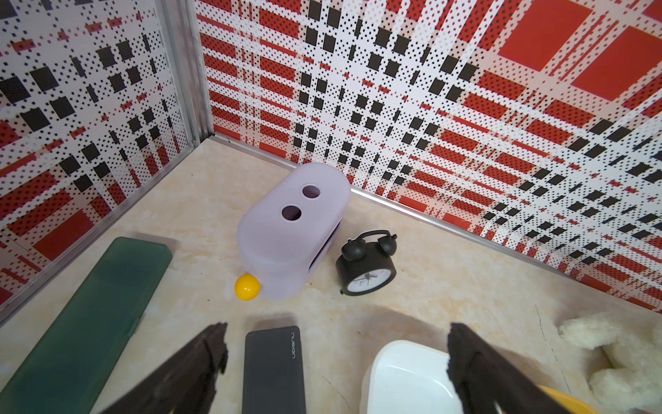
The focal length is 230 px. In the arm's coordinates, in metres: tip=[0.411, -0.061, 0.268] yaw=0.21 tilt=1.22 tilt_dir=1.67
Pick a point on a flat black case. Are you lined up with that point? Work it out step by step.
Flat black case: at (274, 370)
Going straight down, the gripper lands at: (277, 395)
Error right in the image ≈ -0.007 m
Error up in the image ≈ 0.023 m
Image right, in the arm's axes = (cos(yaw), sin(yaw)) = (cos(0.21), sin(0.21)) = (0.978, 0.208)
Image up, in the arm's axes = (-sin(yaw), cos(yaw)) = (-0.208, 0.978)
Move = error right · image right + error up · image up = -0.007 · (0.978, 0.208) + 0.023 · (-0.208, 0.978) = (-0.012, 0.021) m
Target = tip + move = (0.411, -0.061) + (-0.012, 0.021) = (0.399, -0.040) m
Distance to move = √((-0.012)² + 0.021²) = 0.024 m
Lined up (within 0.02 m)? 0.024 ≥ 0.02, so no
